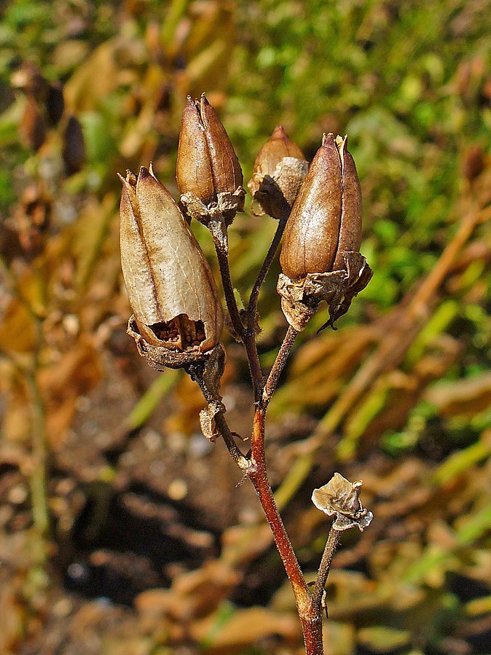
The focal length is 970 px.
The width of the seed capsule @ <166, 269> is 0.8 cm.
At its longest, the seed capsule @ <166, 269> measures roughly 1.9 cm.
The longest measurement of the dried seed pod @ <323, 239> is around 2.0 cm.
Measured in 3D, the distance from the seed capsule @ <166, 269> to the dark brown pod @ <315, 216> is 1.6 cm.
A gripper closing on the dried seed pod @ <323, 239> needs an opening of about 0.8 cm.
The scene depth at the dark brown pod @ <315, 216> is 9.8 cm.
